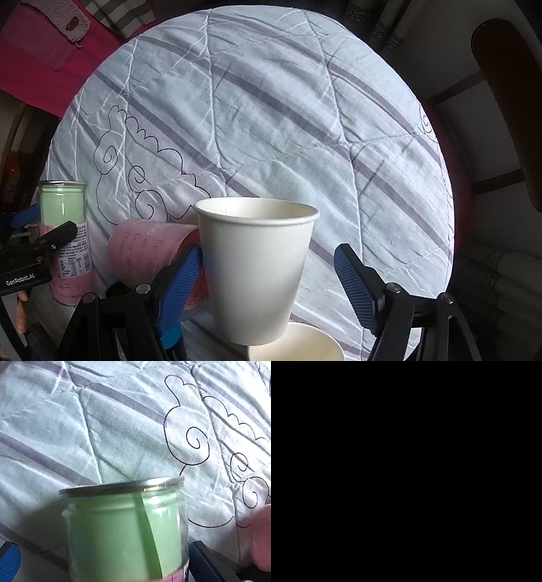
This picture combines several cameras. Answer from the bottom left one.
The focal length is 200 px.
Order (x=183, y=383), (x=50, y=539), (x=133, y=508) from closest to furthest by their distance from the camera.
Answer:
(x=133, y=508) → (x=50, y=539) → (x=183, y=383)

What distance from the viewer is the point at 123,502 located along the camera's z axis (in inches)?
3.02

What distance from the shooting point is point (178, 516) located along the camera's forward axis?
0.088 meters

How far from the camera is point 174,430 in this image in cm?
14.3

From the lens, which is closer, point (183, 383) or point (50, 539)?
point (50, 539)

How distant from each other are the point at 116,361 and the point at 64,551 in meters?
0.148

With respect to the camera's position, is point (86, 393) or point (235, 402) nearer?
point (86, 393)

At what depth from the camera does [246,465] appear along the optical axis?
0.153 metres

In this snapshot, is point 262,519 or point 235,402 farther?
point 235,402

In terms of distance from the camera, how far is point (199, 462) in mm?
144

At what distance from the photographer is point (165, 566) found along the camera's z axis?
7.8cm

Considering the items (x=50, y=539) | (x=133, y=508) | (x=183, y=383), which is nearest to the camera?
(x=133, y=508)

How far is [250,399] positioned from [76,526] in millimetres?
184

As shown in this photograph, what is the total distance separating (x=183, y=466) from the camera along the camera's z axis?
5.59 inches

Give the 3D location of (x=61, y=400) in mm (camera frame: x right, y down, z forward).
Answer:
(-51, -52, 131)

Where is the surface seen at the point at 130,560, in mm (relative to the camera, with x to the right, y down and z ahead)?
(-1, 35, 75)

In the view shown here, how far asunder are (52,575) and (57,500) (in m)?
0.056

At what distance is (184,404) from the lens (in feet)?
0.482

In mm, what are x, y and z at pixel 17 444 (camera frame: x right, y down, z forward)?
(-82, -20, 123)

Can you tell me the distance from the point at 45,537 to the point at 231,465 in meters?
0.152

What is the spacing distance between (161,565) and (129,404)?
4.25 inches

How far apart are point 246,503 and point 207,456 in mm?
55

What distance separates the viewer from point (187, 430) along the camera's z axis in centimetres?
14.5
